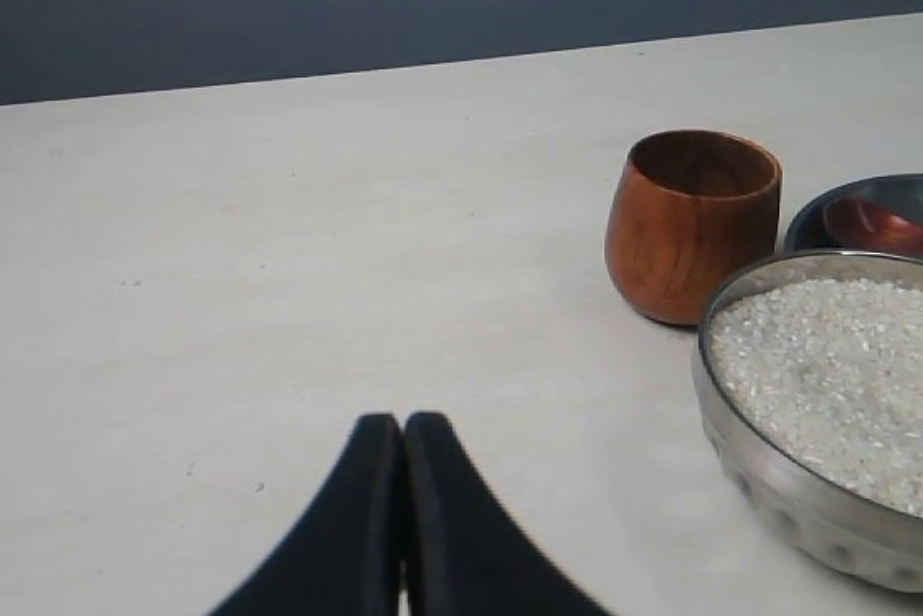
* **left-right and up-down from the tool axis to the bowl @ (859, 535):** Right: 14 cm, down: 9 cm.
* **the cup @ (694, 217) side-to-side offset from the fingertips:** Right: 13 cm.
* **TCP lateral offset to the spoon @ (866, 225):** Right: 25 cm.
